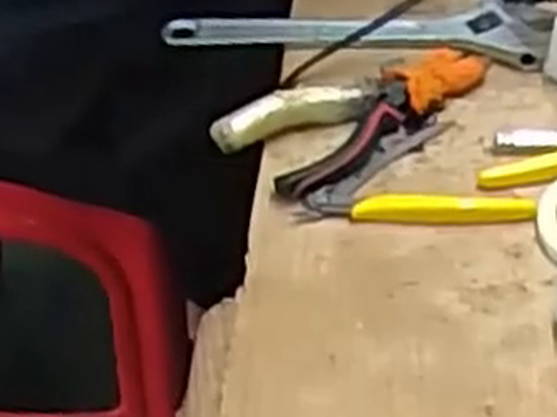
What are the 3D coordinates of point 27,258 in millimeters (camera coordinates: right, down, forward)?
(-287, 57, 1415)

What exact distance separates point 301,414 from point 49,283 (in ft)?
3.19

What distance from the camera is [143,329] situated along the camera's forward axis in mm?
1118

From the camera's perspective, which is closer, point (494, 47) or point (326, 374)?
point (326, 374)

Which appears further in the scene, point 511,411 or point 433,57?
point 433,57

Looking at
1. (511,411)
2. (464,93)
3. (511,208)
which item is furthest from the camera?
(464,93)

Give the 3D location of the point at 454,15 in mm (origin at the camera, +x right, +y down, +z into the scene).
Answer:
(105, -115, 704)

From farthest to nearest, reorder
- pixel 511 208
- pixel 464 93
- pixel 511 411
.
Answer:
pixel 464 93, pixel 511 208, pixel 511 411

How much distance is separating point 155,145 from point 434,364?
0.41 meters

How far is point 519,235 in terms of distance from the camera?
578mm

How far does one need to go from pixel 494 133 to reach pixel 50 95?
1.225ft

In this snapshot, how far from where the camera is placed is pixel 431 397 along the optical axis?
50.5cm

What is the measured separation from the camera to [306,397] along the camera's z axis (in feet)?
1.66

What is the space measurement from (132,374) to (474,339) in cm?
67.9

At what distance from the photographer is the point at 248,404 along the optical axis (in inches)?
19.88

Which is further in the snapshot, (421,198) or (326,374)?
(421,198)

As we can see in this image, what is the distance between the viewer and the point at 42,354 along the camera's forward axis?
147.2 cm

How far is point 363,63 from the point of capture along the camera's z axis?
67.8cm

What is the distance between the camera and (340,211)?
0.59m

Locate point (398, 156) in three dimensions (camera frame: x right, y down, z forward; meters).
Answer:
(0.063, -0.027, 0.623)

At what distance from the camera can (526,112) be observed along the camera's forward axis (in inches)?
25.54

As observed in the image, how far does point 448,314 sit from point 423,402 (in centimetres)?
5.0

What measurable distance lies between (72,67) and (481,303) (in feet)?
1.42
